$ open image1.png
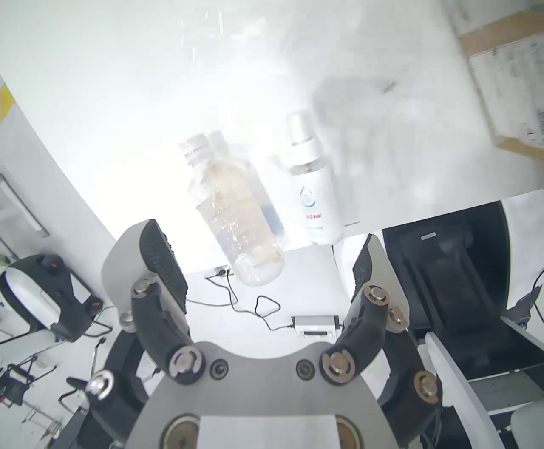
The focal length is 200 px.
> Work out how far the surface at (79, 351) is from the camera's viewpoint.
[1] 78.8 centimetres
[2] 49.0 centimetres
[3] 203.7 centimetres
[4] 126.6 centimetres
3
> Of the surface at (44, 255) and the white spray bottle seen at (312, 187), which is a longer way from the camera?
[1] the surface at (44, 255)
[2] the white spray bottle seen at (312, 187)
1
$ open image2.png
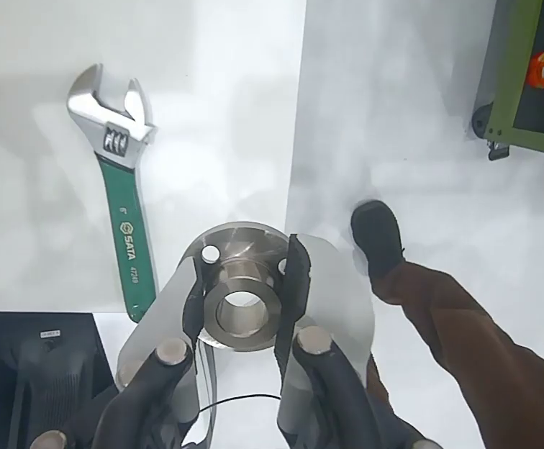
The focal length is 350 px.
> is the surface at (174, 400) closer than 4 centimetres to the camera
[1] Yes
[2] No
2
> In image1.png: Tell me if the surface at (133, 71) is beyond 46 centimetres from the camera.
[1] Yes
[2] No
2
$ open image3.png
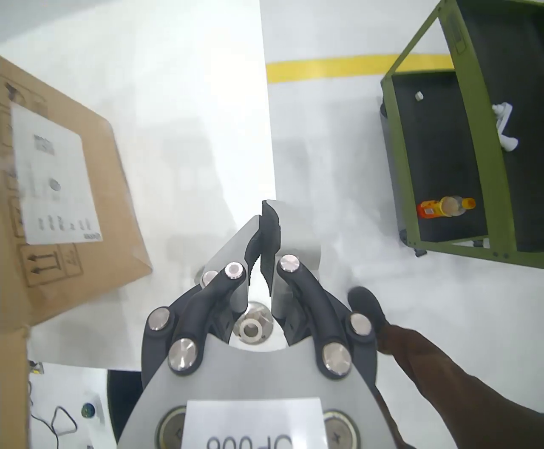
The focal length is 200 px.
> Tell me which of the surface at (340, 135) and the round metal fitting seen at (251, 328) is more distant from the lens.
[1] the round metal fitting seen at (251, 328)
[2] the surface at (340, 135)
2
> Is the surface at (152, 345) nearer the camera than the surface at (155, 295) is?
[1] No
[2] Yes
2
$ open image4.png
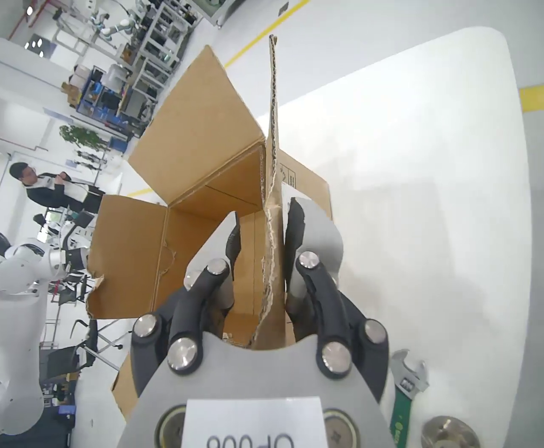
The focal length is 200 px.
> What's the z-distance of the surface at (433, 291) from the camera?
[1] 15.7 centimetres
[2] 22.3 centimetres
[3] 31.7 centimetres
2
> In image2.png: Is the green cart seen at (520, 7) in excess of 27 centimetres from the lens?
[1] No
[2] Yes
2
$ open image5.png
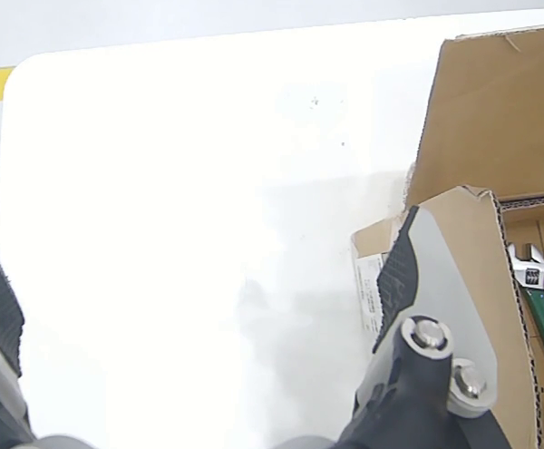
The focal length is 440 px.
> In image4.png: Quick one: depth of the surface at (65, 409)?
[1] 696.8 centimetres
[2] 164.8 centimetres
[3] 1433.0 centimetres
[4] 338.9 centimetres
4
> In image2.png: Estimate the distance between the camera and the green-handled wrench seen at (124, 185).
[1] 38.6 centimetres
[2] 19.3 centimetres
2
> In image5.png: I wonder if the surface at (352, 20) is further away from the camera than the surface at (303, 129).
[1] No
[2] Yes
2
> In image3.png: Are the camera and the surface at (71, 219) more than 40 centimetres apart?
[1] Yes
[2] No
2
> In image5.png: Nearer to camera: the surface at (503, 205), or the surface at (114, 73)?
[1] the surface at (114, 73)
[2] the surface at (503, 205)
2
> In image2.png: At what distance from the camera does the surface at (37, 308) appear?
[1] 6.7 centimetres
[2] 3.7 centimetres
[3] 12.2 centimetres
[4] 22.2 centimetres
4
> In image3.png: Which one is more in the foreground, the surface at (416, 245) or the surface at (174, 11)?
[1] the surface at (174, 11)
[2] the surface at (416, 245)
1
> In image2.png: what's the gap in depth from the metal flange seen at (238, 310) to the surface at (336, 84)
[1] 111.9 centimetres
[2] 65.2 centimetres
2
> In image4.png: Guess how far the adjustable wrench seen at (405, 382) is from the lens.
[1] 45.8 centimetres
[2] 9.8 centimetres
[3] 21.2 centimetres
3
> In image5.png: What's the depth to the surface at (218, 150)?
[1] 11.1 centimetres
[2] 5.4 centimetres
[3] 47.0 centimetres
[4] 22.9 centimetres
3
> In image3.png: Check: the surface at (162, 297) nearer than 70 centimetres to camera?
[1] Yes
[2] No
1
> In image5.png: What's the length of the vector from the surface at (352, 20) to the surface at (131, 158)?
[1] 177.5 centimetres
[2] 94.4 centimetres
2
